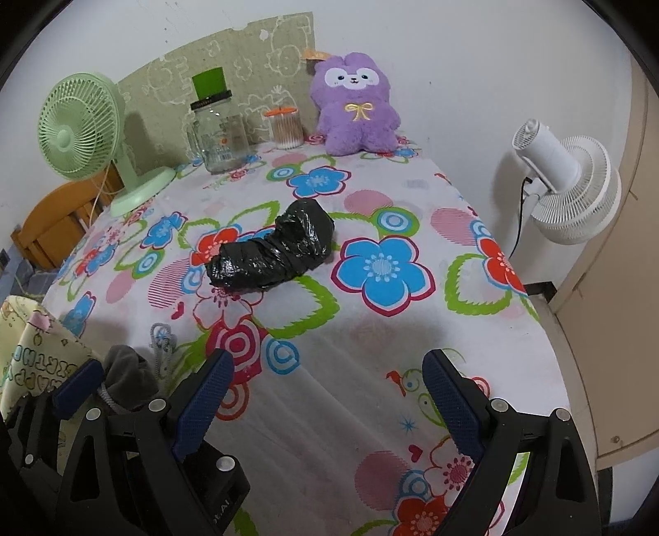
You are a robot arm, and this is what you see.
Find which of the purple plush rabbit at (354, 107) and the point at (184, 142) lies farther from the camera.
point at (184, 142)
Find which of the point at (192, 433) and the point at (291, 265) lies farther from the camera.
point at (291, 265)
Find which of the point at (462, 144) and the point at (391, 284) lies farther from the camera.
point at (462, 144)
Need depth of the point at (411, 466) from the camera. Use centimetres. Digits only.
10.3
depth of the point at (222, 372)
Use centimetres. Digits only.
9.6
how far apart the point at (192, 433) and the purple plush rabbit at (354, 107)
Use centimetres. Digits only.
41.0
